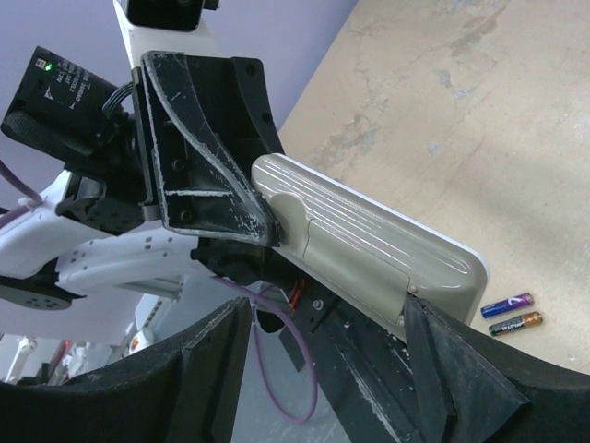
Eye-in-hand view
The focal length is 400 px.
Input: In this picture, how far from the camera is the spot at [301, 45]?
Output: 0.698m
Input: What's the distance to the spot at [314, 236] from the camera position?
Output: 0.179m
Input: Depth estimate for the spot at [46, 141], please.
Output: 0.286m
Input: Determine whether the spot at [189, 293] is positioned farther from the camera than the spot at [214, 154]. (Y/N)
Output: Y
